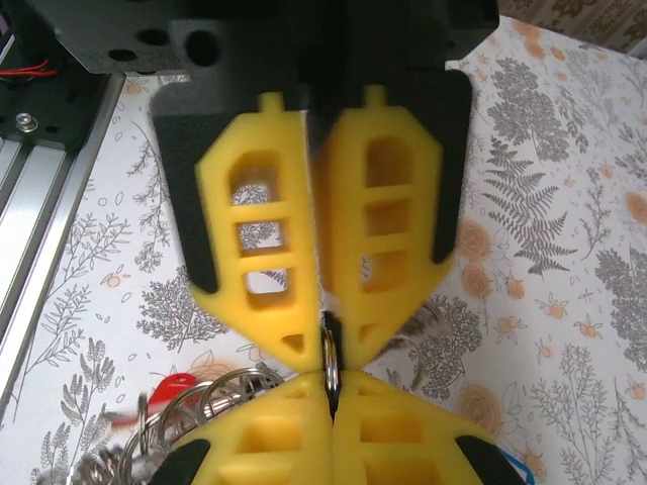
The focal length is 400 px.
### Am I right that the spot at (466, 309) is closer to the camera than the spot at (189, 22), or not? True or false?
false

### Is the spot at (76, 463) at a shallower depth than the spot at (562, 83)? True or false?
true

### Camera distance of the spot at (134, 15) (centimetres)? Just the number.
7.0

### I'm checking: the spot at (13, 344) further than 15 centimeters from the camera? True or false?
true

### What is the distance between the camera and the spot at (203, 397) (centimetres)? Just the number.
24.2

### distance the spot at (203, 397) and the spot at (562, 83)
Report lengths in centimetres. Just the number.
55.1

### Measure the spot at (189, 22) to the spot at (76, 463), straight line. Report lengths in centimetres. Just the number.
25.6

